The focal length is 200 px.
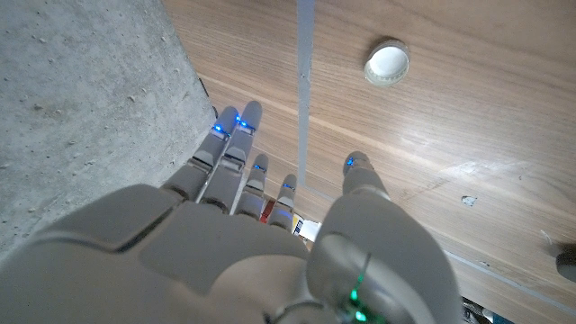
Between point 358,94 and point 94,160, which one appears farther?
point 94,160

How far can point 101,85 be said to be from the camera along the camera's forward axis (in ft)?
0.844

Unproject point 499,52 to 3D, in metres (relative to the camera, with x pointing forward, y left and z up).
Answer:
(0.155, -0.167, 0.082)

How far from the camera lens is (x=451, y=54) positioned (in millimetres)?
170

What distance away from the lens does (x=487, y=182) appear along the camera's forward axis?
251mm

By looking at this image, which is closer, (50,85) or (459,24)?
(459,24)

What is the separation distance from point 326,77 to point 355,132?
0.090 meters

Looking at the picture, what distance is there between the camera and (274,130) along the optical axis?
1.302 ft

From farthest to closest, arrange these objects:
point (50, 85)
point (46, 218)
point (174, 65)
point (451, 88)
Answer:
point (174, 65)
point (46, 218)
point (50, 85)
point (451, 88)

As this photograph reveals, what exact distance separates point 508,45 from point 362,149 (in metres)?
0.183

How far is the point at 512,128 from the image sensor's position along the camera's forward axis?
0.625 ft

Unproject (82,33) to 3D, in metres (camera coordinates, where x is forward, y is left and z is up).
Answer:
(0.225, 0.227, 0.139)

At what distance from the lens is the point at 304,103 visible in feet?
0.983

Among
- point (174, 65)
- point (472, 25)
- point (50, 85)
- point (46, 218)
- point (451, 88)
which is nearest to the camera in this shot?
point (472, 25)

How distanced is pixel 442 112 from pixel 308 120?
0.172 metres

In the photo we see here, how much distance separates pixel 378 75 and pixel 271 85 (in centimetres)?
15.4

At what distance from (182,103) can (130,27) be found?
0.432 feet

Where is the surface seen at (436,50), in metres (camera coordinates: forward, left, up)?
(0.172, -0.132, 0.093)

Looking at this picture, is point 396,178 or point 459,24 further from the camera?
point 396,178

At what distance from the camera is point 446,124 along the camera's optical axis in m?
0.220

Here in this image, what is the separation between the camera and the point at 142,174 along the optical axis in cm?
36.0

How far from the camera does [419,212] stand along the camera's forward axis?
379 millimetres

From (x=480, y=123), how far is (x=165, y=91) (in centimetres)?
43.1
